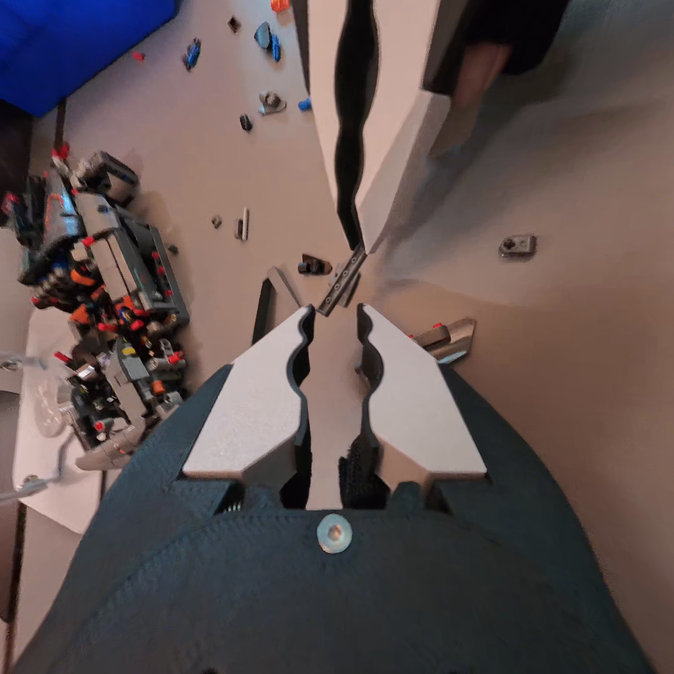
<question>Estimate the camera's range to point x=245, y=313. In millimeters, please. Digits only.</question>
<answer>213</answer>
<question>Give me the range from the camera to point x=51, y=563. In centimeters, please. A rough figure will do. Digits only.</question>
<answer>29</answer>
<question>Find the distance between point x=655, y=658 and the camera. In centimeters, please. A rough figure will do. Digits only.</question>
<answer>11</answer>
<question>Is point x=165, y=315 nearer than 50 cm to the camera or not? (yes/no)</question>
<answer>Yes.</answer>
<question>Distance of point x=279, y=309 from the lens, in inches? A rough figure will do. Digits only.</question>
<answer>8</answer>
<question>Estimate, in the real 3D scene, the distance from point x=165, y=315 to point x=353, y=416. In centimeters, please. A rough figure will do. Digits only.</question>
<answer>17</answer>
